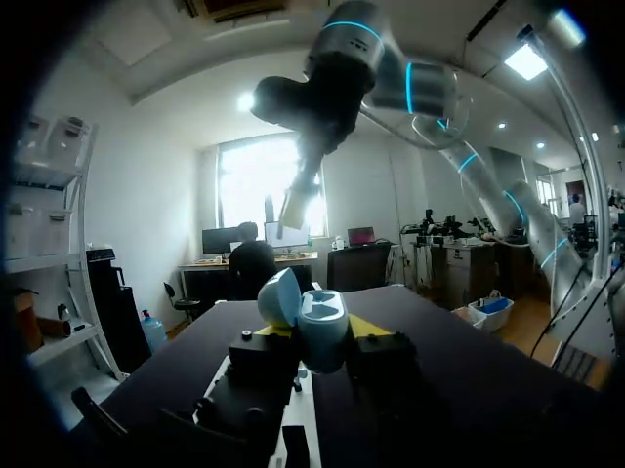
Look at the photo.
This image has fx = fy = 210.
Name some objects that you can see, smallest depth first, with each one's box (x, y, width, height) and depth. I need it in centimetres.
- white plastic basket: [452, 307, 34, 23], 110.9 cm
- black office chair: [327, 243, 65, 49], 128.0 cm
- grey drawer cabinet: [443, 244, 53, 66], 132.5 cm
- black office chair: [164, 283, 38, 39], 181.7 cm
- wooden desk: [178, 252, 140, 44], 202.2 cm
- computer monitor: [202, 227, 37, 27], 241.8 cm
- computer monitor: [348, 227, 27, 19], 251.1 cm

